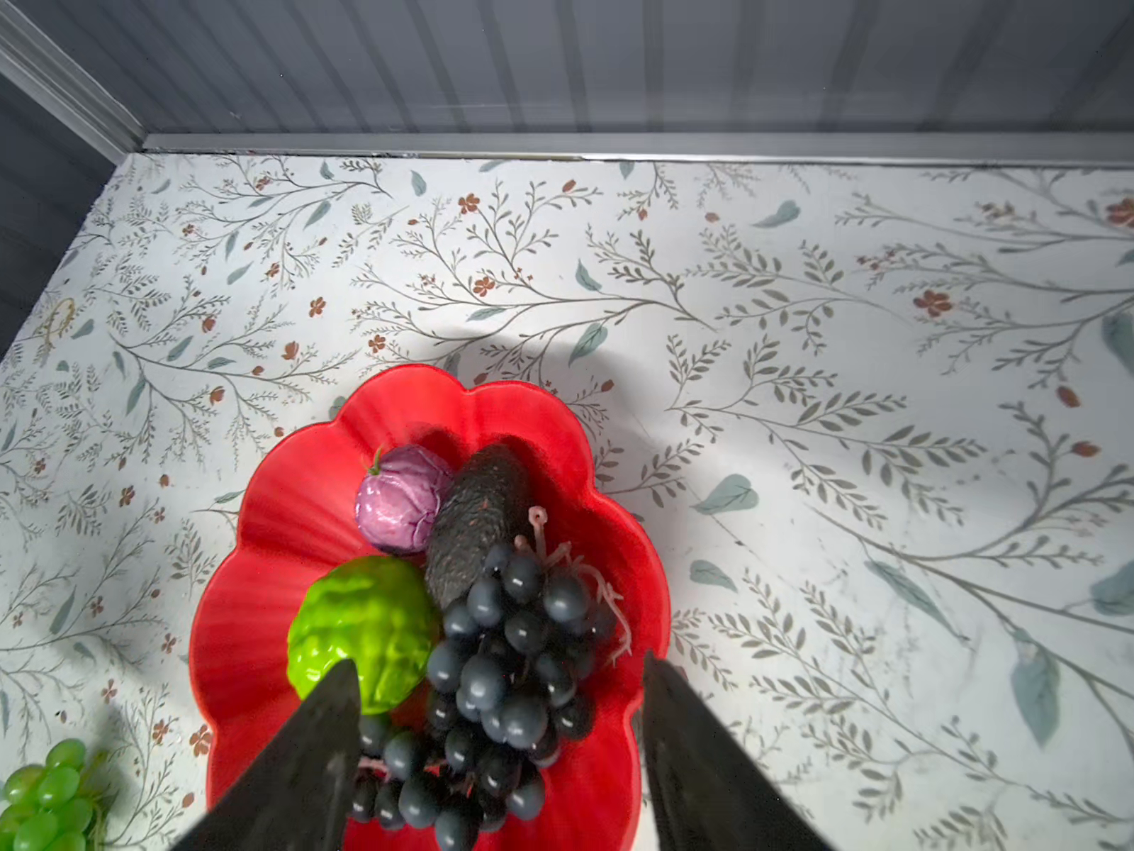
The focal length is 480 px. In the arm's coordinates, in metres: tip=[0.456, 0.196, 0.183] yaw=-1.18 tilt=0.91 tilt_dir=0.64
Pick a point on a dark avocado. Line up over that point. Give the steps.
Dark avocado: at (483, 515)
Where the gripper would land: (584, 658)
Offset right in the picture ≈ -0.046 m
Offset up in the picture ≈ 0.059 m
Picture right, in the arm's axes = (cos(yaw), sin(yaw)) = (cos(-1.18), sin(-1.18)) = (0.381, -0.925)
Picture up, in the arm's axes = (-sin(yaw), cos(yaw)) = (0.925, 0.381)
Move = offset right * picture right + offset up * picture up = -0.046 * (0.381, -0.925) + 0.059 * (0.925, 0.381) = (0.037, 0.065) m
Goal = tip + move = (0.456, 0.196) + (0.037, 0.065) = (0.493, 0.261) m
Length of the move = sqrt(0.037^2 + 0.065^2) = 0.075 m
Lined up before the move (within 0.02 m)? 0.075 >= 0.02, so no
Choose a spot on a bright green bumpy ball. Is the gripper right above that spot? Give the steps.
Bright green bumpy ball: at (369, 615)
Where the gripper would land: (584, 658)
Offset right in the picture ≈ -0.098 m
Offset up in the picture ≈ 0.017 m
Picture right, in the arm's axes = (cos(yaw), sin(yaw)) = (cos(-1.18), sin(-1.18)) = (0.381, -0.925)
Picture up, in the arm's axes = (-sin(yaw), cos(yaw)) = (0.925, 0.381)
Move = offset right * picture right + offset up * picture up = -0.098 * (0.381, -0.925) + 0.017 * (0.925, 0.381) = (-0.022, 0.097) m
Goal = tip + move = (0.456, 0.196) + (-0.022, 0.097) = (0.434, 0.293) m
Length of the move = sqrt((-0.022)^2 + 0.097^2) = 0.099 m
Lined up (within 0.02 m)? 0.099 >= 0.02, so no
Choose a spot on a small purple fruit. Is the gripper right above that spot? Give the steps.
Small purple fruit: at (402, 491)
Where the gripper would land: (584, 658)
Offset right in the picture ≈ -0.091 m
Offset up in the picture ≈ 0.074 m
Picture right, in the arm's axes = (cos(yaw), sin(yaw)) = (cos(-1.18), sin(-1.18)) = (0.381, -0.925)
Picture up, in the arm's axes = (-sin(yaw), cos(yaw)) = (0.925, 0.381)
Move = offset right * picture right + offset up * picture up = -0.091 * (0.381, -0.925) + 0.074 * (0.925, 0.381) = (0.034, 0.112) m
Goal = tip + move = (0.456, 0.196) + (0.034, 0.112) = (0.490, 0.308) m
Length of the move = sqrt(0.034^2 + 0.112^2) = 0.117 m
Lined up (within 0.02 m)? 0.117 >= 0.02, so no
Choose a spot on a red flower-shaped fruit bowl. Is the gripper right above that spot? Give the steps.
Red flower-shaped fruit bowl: at (298, 530)
Where the gripper would land: (584, 658)
Offset right in the picture ≈ -0.178 m
Offset up in the picture ≈ 0.066 m
Picture right, in the arm's axes = (cos(yaw), sin(yaw)) = (cos(-1.18), sin(-1.18)) = (0.381, -0.925)
Picture up, in the arm's axes = (-sin(yaw), cos(yaw)) = (0.925, 0.381)
Move = offset right * picture right + offset up * picture up = -0.178 * (0.381, -0.925) + 0.066 * (0.925, 0.381) = (-0.007, 0.190) m
Goal = tip + move = (0.456, 0.196) + (-0.007, 0.190) = (0.449, 0.386) m
Length of the move = sqrt((-0.007)^2 + 0.190^2) = 0.190 m
Lined up (within 0.02 m)? 0.190 >= 0.02, so no
